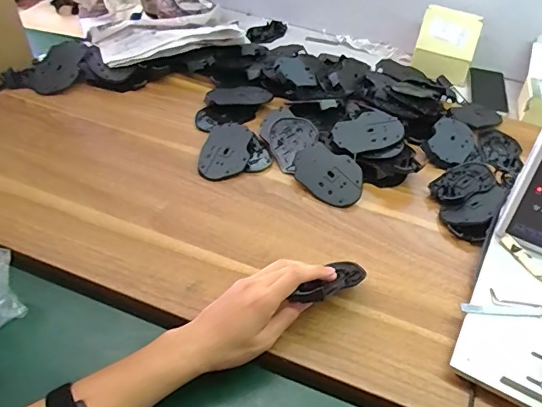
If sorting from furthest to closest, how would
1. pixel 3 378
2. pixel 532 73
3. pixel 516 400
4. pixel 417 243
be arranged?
pixel 532 73 > pixel 417 243 > pixel 3 378 > pixel 516 400

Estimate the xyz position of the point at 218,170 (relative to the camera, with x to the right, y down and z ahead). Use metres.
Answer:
(-0.076, -0.049, 0.691)

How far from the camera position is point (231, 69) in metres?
0.867

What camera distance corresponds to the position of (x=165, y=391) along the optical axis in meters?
0.465

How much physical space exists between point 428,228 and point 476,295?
0.137m

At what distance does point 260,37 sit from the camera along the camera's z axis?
1.078 m

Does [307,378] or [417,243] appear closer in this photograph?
[307,378]

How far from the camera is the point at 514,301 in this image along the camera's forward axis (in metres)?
0.513

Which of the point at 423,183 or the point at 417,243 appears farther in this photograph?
the point at 423,183

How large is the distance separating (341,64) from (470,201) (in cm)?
38.2

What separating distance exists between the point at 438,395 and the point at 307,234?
248mm

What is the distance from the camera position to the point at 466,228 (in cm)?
61.1

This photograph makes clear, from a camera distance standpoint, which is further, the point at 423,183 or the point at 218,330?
the point at 423,183

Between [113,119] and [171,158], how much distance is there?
0.148 meters

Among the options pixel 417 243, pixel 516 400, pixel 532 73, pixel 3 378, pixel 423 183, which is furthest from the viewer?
pixel 532 73

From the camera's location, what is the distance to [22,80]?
84.2 centimetres

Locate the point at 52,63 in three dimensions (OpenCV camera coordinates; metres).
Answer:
(-0.367, -0.241, 0.819)

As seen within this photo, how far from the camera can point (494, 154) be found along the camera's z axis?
747 mm

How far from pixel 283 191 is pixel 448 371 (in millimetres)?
325

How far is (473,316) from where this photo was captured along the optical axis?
0.501m

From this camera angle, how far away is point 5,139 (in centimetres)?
72.7

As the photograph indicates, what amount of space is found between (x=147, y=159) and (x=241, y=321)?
33.9cm

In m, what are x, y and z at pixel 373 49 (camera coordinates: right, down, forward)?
(0.243, -0.365, 1.045)
